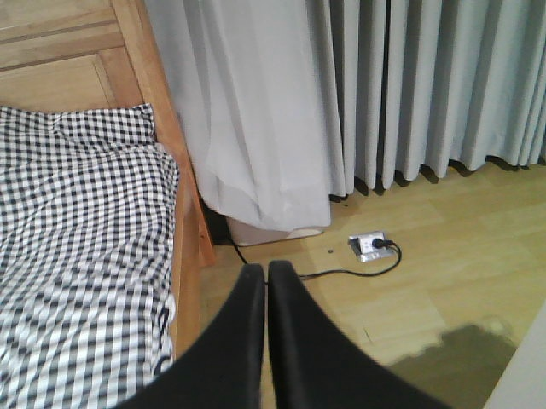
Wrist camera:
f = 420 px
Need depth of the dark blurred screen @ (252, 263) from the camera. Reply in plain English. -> I can't see the dark blurred screen here.
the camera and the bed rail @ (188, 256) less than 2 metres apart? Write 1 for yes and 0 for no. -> 1
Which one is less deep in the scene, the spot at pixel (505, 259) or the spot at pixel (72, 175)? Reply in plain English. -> Comparing the spot at pixel (505, 259) and the spot at pixel (72, 175), the smaller distance from the camera belongs to the spot at pixel (72, 175).
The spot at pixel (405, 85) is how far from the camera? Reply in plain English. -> Looking through the camera, the spot at pixel (405, 85) is about 1.43 metres away.
